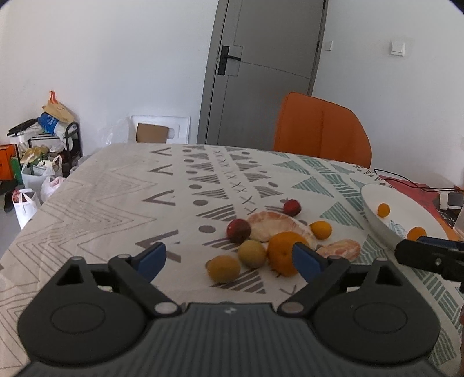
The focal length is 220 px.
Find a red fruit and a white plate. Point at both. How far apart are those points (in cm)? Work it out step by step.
Red fruit: at (239, 230), depth ≈ 21.3 cm
White plate: at (406, 215), depth ≈ 31.3 cm
Offset in the image plane ≈ 33.2 cm
Depth offset = 31.3 − 21.3 = 10.0 cm
Distance = √(offset in the image plane² + depth offset²) = √(33.2² + 10.0²) = 34.7 cm
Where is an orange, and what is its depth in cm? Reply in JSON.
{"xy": [281, 244], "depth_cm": 18.8}
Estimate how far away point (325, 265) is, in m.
0.095
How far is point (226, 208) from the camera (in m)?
0.264
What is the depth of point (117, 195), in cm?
25.7
